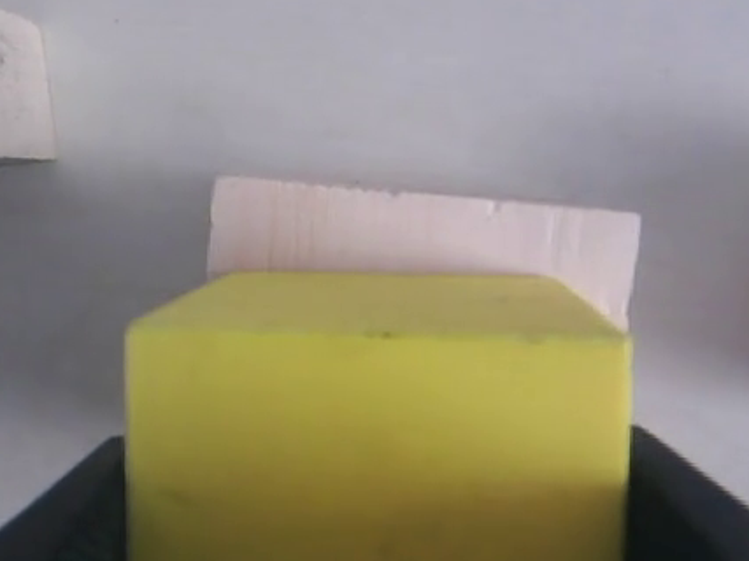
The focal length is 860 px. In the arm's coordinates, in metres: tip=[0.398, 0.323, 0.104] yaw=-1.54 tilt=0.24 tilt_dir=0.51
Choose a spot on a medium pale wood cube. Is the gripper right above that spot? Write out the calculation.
Medium pale wood cube: pixel (272, 227)
Going straight down, the gripper lands at: (376, 499)
Error right in the image ~ -0.024 m
Error up in the image ~ 0.032 m
Image right, in the arm's axes = (cos(yaw), sin(yaw)) = (cos(-1.54), sin(-1.54)) = (0.031, -1.000)
Image up, in the arm's axes = (-sin(yaw), cos(yaw)) = (1.000, 0.031)
Move = error right * image right + error up * image up = -0.024 * (0.031, -1.000) + 0.032 * (1.000, 0.031) = (0.031, 0.025) m
Goal = tip + move = (0.398, 0.323) + (0.031, 0.025) = (0.429, 0.348) m
Length of the move = sqrt(0.031**2 + 0.025**2) = 0.040 m
Lined up (within 0.02 m)? 0.040 >= 0.02, so no
